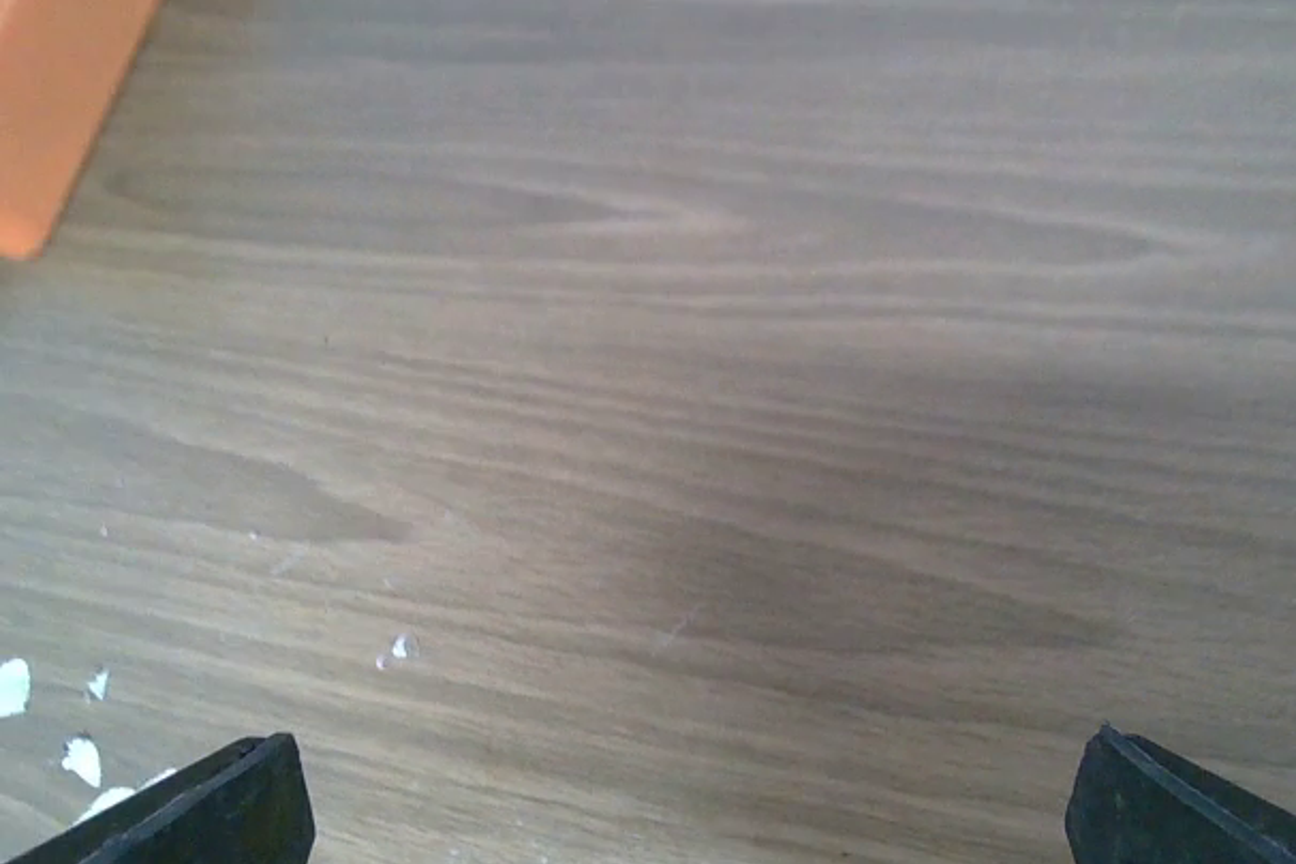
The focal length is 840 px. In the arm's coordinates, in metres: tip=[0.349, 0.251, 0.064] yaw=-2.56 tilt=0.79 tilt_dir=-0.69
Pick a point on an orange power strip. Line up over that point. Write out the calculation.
Orange power strip: pixel (69, 35)
Where the gripper would land: (779, 771)
Gap right in the picture ≈ -0.188 m
Gap up in the picture ≈ 0.194 m
Picture right, in the arm's axes = (cos(yaw), sin(yaw)) = (cos(-2.56), sin(-2.56)) = (-0.836, -0.549)
Picture up, in the arm's axes = (-sin(yaw), cos(yaw)) = (0.549, -0.836)
Move = gap right * picture right + gap up * picture up = -0.188 * (-0.836, -0.549) + 0.194 * (0.549, -0.836) = (0.264, -0.059) m
New position = tip + move = (0.349, 0.251) + (0.264, -0.059) = (0.613, 0.192) m
Length of the move = sqrt(0.264^2 + (-0.059)^2) = 0.271 m
Lined up before moving (within 0.02 m)? 0.271 >= 0.02, so no
